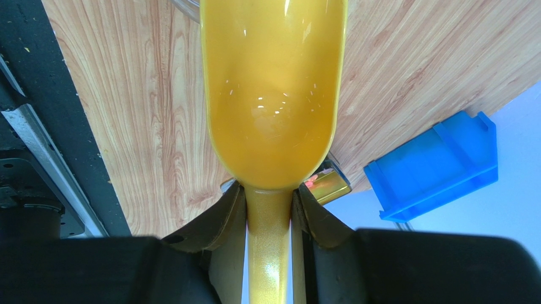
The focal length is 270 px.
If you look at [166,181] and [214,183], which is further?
[214,183]

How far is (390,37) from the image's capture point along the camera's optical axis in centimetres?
26.7

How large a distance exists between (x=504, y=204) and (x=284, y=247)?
0.651 meters

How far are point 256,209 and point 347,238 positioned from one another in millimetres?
90

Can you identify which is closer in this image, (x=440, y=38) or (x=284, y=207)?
(x=284, y=207)

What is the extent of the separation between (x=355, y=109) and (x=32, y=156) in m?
0.356

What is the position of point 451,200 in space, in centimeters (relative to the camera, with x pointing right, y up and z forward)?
(38.8, -10.5, 56.9)

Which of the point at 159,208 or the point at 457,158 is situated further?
the point at 457,158

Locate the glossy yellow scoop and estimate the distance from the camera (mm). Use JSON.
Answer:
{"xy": [273, 95], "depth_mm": 122}

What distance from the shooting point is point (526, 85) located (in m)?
0.492

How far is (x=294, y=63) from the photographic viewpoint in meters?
0.118

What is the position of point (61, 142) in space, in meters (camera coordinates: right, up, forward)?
(-0.203, 0.008, 0.267)

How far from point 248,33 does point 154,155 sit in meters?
0.230

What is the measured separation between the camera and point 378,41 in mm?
267

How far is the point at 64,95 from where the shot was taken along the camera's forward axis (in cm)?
22.3

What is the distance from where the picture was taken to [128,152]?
28.4 centimetres

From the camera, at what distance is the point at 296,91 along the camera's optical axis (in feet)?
0.402

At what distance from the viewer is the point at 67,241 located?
3.3 centimetres
